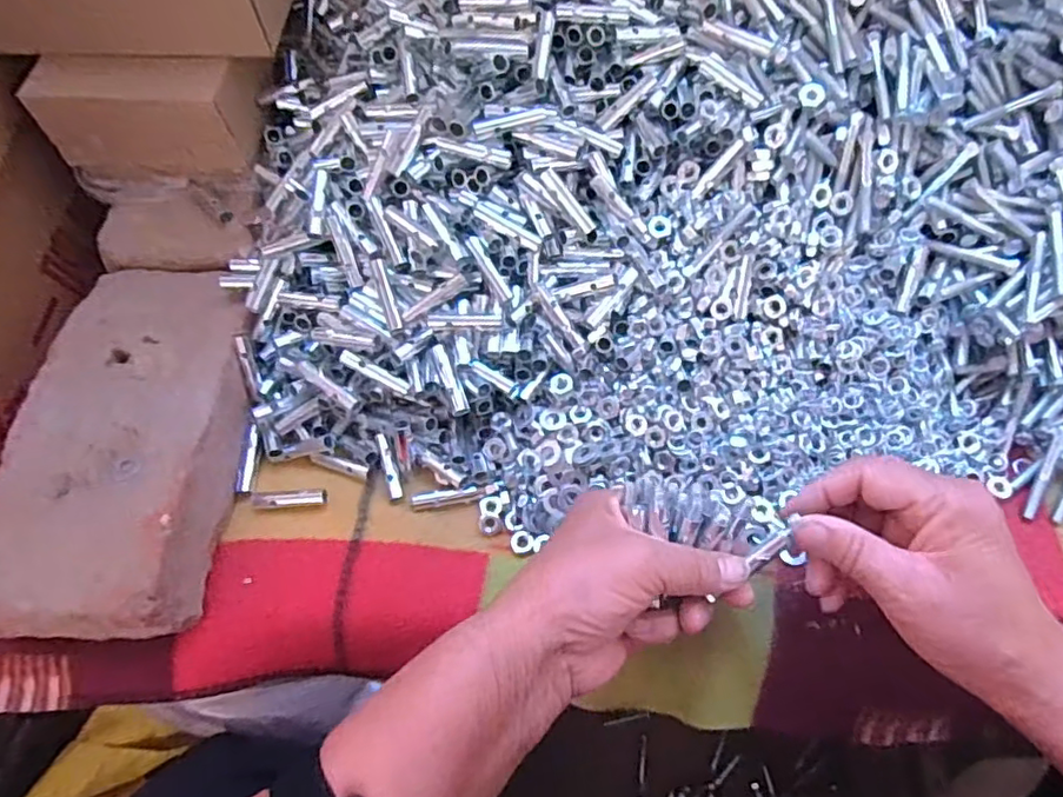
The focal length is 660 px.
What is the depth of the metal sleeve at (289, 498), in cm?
40.2
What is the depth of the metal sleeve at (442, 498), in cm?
40.6
